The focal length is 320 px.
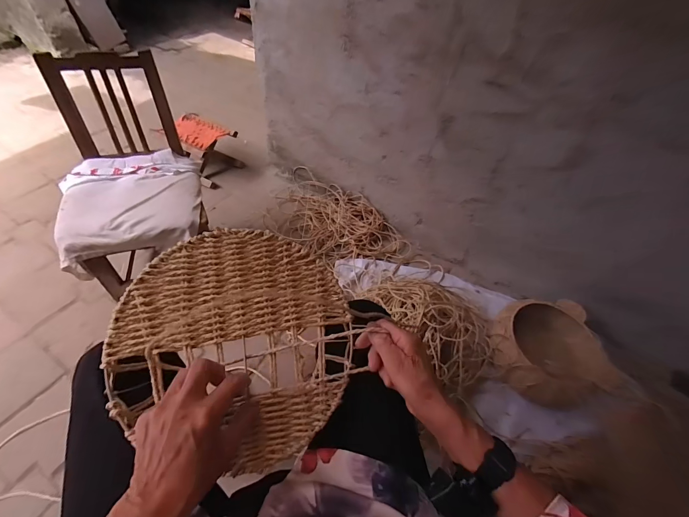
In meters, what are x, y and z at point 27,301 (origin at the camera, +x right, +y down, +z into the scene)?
(-1.007, 0.137, 1.007)

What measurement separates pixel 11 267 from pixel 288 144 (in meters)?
1.075

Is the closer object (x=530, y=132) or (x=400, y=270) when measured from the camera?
(x=530, y=132)

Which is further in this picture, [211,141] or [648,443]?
[211,141]

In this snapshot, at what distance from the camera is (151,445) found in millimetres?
280

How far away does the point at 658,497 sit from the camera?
75.0 cm

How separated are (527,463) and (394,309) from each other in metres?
0.537

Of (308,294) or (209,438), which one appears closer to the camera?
(209,438)

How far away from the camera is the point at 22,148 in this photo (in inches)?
59.87

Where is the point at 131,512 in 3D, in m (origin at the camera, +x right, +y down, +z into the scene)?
(-0.171, 0.203, 0.253)

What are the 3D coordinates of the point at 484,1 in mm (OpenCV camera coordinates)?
(313, -573, 706)

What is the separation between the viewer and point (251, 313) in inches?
15.77

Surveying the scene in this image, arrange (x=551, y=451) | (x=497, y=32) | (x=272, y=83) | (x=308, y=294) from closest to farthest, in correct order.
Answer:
(x=308, y=294) → (x=497, y=32) → (x=551, y=451) → (x=272, y=83)

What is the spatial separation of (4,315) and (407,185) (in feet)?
4.521

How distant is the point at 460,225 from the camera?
1.166 metres

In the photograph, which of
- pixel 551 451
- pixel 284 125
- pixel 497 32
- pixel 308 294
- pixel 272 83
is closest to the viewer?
pixel 308 294

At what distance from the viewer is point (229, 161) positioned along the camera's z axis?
5.039ft

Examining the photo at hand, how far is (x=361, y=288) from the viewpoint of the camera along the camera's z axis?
1163 mm

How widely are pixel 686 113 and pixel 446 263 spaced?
0.786 m

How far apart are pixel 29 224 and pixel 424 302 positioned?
1.497 meters

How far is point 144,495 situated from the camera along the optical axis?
26.0cm

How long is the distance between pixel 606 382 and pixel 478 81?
0.889 meters

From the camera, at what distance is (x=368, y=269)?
3.977ft
